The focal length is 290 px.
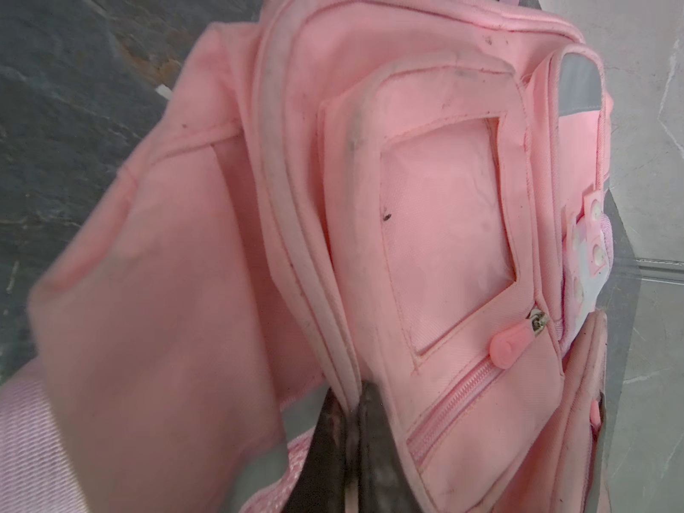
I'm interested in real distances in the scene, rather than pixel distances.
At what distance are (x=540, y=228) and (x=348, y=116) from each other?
12.7 cm

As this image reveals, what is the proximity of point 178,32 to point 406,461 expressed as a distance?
0.533ft

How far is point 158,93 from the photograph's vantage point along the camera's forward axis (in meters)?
0.106

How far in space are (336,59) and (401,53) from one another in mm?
29

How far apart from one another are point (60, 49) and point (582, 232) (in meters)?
0.265

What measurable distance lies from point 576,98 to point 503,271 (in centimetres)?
12.4

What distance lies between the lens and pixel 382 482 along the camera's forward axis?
0.209ft

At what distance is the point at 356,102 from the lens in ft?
0.247

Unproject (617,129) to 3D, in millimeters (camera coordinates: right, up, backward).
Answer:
(376, 162, -370)

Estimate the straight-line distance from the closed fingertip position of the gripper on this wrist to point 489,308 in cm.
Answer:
6.9

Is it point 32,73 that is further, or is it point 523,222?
point 523,222

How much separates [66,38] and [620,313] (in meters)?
0.760

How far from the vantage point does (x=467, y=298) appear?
0.116m

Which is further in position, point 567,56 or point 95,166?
point 567,56

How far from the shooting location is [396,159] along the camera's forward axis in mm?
94

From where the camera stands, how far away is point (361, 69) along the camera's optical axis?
88 mm

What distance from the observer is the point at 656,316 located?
58.1 cm

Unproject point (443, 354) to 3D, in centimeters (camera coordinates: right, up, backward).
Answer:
(3.8, -3.4, -10.6)

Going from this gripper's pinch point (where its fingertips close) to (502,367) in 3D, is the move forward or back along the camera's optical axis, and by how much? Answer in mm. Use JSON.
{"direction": "forward", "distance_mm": 24}

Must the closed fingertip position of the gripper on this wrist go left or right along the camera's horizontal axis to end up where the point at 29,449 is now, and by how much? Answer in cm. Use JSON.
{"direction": "left", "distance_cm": 9.7}

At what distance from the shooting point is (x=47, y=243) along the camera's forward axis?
3.73 inches

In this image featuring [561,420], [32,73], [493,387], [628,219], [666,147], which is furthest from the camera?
[628,219]

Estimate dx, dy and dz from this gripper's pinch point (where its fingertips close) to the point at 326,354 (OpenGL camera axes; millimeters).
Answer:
(-8, 24, 21)

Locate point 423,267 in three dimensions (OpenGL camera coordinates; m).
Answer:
(0.030, -0.004, -0.103)

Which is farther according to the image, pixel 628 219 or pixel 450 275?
pixel 628 219

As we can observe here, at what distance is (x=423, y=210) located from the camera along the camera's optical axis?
103 millimetres

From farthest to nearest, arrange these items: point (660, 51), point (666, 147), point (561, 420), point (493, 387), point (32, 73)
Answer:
point (666, 147)
point (660, 51)
point (561, 420)
point (493, 387)
point (32, 73)
